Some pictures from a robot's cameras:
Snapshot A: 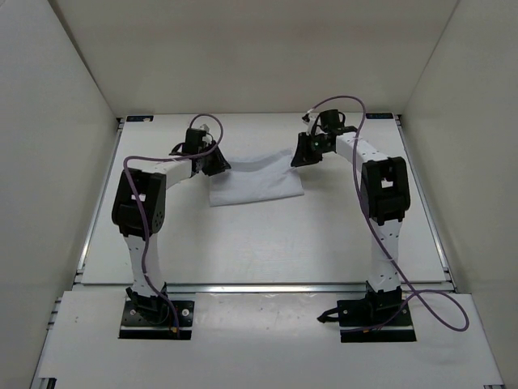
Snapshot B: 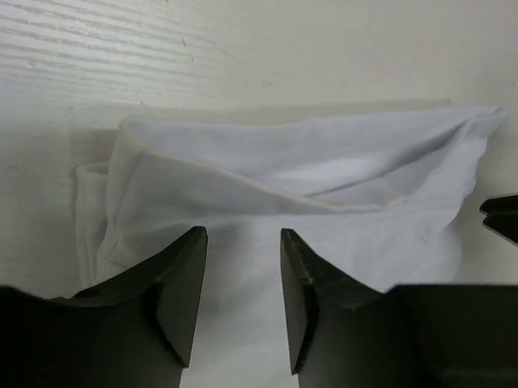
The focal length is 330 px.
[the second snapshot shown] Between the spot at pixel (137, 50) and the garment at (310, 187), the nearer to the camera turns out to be the spot at pixel (137, 50).
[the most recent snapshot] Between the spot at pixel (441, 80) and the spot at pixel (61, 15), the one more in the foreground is the spot at pixel (61, 15).
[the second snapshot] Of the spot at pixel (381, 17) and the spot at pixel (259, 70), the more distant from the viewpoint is the spot at pixel (381, 17).
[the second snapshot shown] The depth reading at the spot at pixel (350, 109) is 20.8 centimeters.
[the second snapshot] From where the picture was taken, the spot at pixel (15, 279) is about 13.0 centimeters away.
